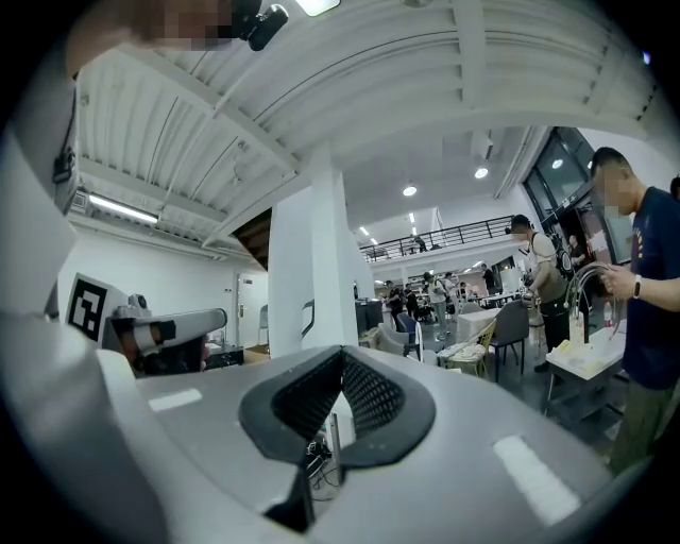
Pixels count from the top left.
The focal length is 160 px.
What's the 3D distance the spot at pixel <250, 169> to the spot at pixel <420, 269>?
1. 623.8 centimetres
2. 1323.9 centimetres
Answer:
1
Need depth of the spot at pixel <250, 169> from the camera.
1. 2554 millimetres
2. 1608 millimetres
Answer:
2
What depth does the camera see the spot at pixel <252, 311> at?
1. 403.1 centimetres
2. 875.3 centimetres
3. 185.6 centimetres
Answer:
1
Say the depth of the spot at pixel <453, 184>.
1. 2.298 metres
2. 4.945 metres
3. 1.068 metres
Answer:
2
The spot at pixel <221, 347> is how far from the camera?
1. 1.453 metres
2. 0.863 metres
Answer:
1
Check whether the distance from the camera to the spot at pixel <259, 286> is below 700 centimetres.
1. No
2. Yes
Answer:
2
